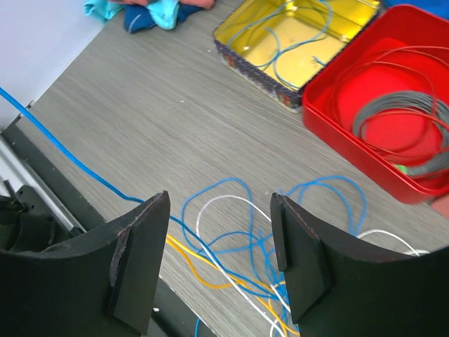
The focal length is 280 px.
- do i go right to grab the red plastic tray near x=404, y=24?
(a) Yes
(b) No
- a
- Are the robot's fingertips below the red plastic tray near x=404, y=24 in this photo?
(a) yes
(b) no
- a
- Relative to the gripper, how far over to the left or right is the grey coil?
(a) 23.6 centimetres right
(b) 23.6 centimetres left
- a
